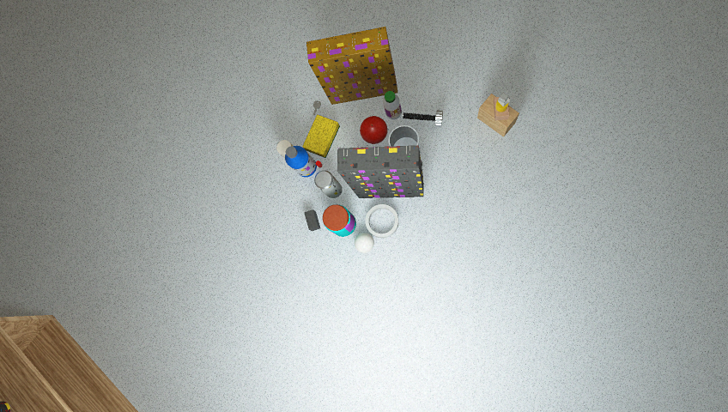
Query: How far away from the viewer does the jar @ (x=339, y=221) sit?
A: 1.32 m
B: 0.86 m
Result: A
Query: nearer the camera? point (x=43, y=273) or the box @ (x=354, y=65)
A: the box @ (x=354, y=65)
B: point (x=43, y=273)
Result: A
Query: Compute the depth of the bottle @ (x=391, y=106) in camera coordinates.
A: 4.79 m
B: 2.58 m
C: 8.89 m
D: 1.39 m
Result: D
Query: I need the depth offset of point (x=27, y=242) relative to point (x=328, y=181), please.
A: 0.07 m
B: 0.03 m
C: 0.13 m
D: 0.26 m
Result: D
